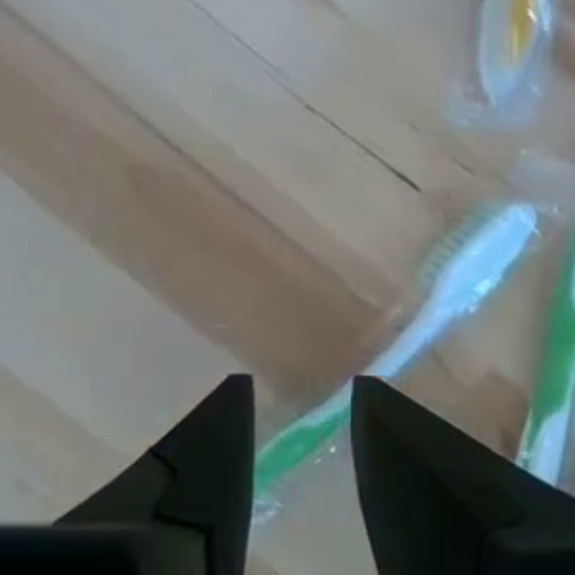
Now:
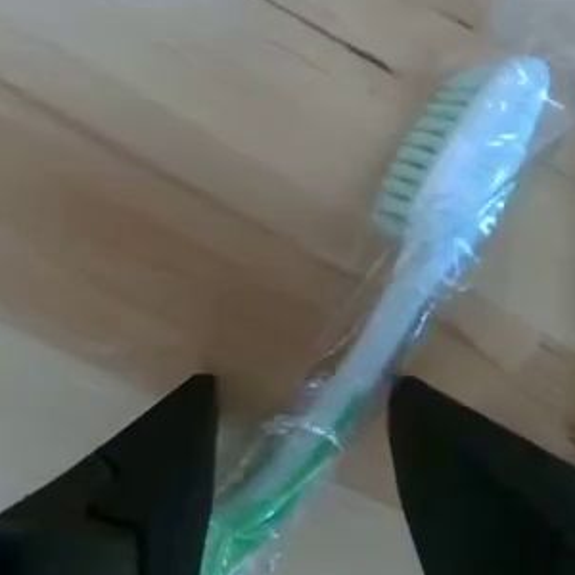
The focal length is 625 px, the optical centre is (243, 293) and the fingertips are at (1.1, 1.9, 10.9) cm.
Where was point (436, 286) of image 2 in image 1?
[436, 331]
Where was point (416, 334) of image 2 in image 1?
[417, 358]
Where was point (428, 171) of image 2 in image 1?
[448, 261]
